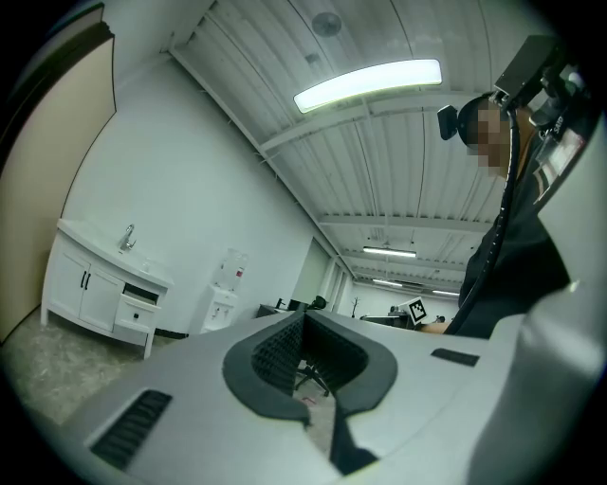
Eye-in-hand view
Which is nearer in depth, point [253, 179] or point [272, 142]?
point [272, 142]
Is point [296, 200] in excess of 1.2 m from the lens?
Yes.
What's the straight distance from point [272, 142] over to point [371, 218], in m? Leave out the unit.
2.25
